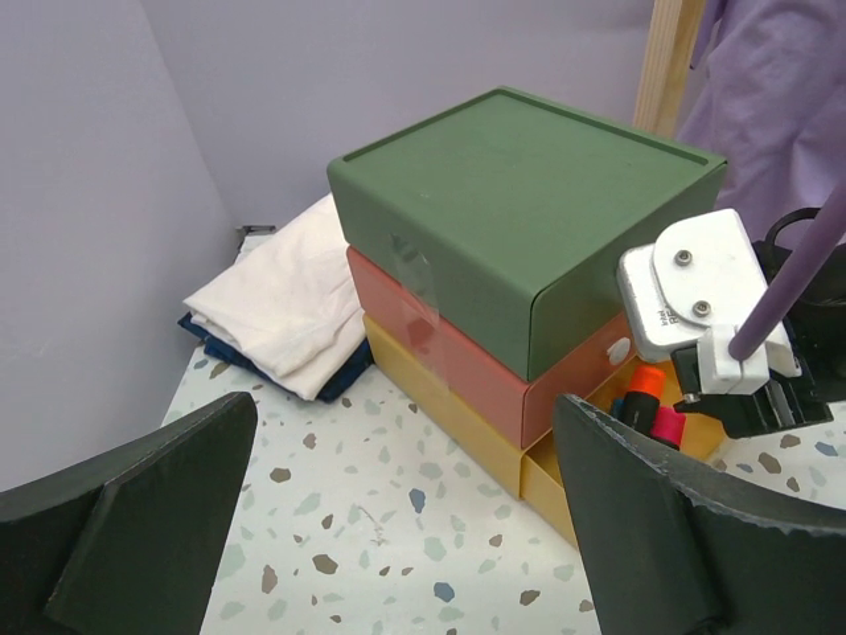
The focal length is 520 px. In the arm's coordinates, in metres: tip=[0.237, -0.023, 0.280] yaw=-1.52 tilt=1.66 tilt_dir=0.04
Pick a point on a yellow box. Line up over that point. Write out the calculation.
Yellow box: at (526, 475)
Where the gripper would land: below the image
Gap right in the image ≈ 0.055 m
Gap up in the image ≈ 0.105 m
Image right, in the arm's axes = (cos(yaw), sin(yaw)) = (cos(-1.52), sin(-1.52)) = (0.051, -0.999)
Image up, in the arm's axes = (-sin(yaw), cos(yaw)) = (0.999, 0.051)
Move = gap right × image right + gap up × image up = 0.055 × (0.051, -0.999) + 0.105 × (0.999, 0.051) = (0.108, -0.050) m
New position = tip + move = (0.237, -0.023) + (0.108, -0.050) = (0.345, -0.073) m
Length of the move = √(0.108² + (-0.050)²) = 0.119 m
Lined up before moving (within 0.02 m)? 0.119 ≥ 0.02, so no
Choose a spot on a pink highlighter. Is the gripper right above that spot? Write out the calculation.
Pink highlighter: at (668, 429)
Where the gripper would land: below the image
Gap right in the image ≈ 0.176 m
Gap up in the image ≈ 0.150 m
Image right, in the arm's axes = (cos(yaw), sin(yaw)) = (cos(-1.52), sin(-1.52)) = (0.051, -0.999)
Image up, in the arm's axes = (-sin(yaw), cos(yaw)) = (0.999, 0.051)
Move = gap right × image right + gap up × image up = 0.176 × (0.051, -0.999) + 0.150 × (0.999, 0.051) = (0.159, -0.168) m
New position = tip + move = (0.237, -0.023) + (0.159, -0.168) = (0.396, -0.191) m
Length of the move = √(0.159² + (-0.168)²) = 0.231 m
Lined up (within 0.02 m)? 0.231 ≥ 0.02, so no
